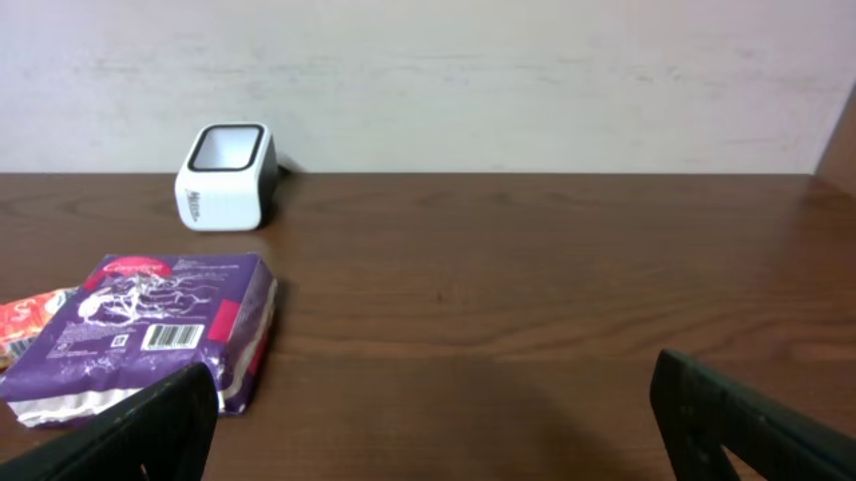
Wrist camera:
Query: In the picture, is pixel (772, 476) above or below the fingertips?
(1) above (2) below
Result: 2
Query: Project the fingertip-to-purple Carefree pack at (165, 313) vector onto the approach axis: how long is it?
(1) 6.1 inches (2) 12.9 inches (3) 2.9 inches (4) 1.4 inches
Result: 1
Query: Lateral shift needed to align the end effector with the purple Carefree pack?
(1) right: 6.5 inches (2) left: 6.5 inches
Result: 2
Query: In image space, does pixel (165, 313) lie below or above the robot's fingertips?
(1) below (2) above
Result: 2
